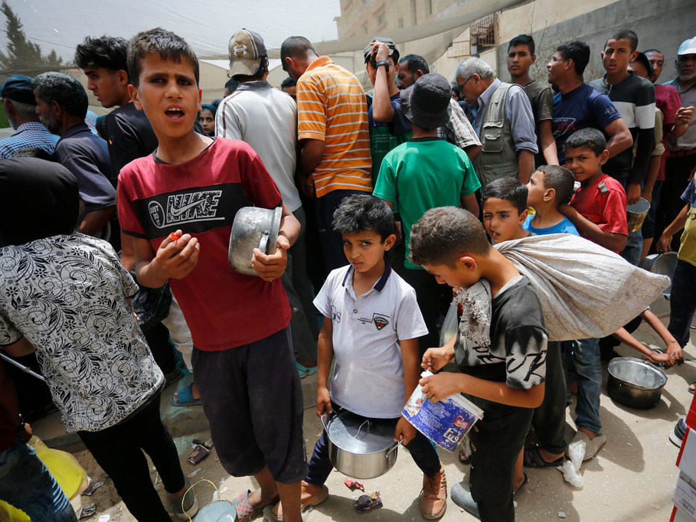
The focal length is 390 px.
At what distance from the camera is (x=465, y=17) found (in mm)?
5414

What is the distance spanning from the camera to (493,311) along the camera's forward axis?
153cm

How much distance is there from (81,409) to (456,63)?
14688 millimetres

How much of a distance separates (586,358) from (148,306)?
116 inches

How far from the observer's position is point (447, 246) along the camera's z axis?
1.53m

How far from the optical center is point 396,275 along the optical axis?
205 centimetres

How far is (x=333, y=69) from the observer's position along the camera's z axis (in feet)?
9.83

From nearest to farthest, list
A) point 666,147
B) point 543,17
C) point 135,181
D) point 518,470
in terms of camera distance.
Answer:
point 135,181 < point 518,470 < point 666,147 < point 543,17

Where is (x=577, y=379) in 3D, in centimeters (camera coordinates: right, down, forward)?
(160, 82, 261)

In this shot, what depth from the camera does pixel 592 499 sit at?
2.19 meters

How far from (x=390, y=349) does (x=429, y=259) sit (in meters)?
0.63

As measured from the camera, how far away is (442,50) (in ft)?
20.2

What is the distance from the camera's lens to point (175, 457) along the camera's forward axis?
2.20 meters

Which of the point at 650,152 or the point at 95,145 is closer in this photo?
the point at 95,145

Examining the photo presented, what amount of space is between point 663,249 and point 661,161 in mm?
1357

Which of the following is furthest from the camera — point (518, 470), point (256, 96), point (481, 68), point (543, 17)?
point (543, 17)

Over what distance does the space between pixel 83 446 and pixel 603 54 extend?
5.72 metres

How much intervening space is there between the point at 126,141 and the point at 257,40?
1175 millimetres

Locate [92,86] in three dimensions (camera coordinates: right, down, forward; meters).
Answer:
(-1.66, -1.14, 2.59)

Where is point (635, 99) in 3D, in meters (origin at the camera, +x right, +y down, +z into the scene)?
(2.65, -1.48, 3.44)

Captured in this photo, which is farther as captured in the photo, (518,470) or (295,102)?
(295,102)

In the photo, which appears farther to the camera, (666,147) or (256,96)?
(666,147)

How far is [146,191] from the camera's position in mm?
1618
